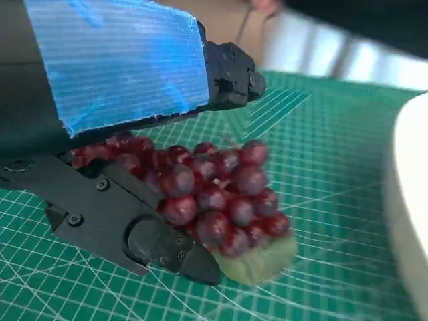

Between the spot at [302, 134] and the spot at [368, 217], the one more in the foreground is the spot at [368, 217].
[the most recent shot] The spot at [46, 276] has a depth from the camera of 0.152 m.
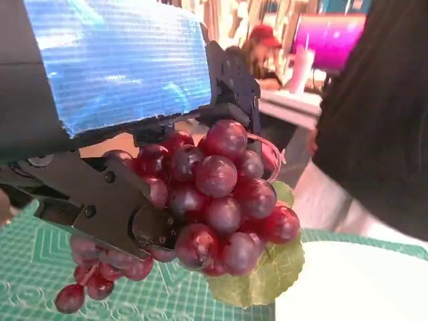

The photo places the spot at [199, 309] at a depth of 0.262 m.
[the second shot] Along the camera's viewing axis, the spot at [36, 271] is 0.275 m out.
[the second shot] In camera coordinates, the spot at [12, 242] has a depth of 0.307 m.
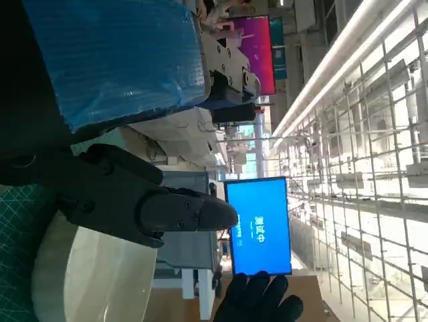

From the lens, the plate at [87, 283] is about 0.339 m away.
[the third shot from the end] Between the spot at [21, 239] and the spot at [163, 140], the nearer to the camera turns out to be the spot at [21, 239].
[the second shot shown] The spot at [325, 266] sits 0.313 m from the camera.
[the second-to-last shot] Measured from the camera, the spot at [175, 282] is 0.288 m away.
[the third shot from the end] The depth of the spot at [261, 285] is 0.148 m.
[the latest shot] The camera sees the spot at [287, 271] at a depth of 1.458 m.
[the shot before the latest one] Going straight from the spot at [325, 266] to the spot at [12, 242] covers 0.375 m.
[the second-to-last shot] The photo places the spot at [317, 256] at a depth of 0.313 m.
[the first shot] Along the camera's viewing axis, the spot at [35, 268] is 0.156 m out.
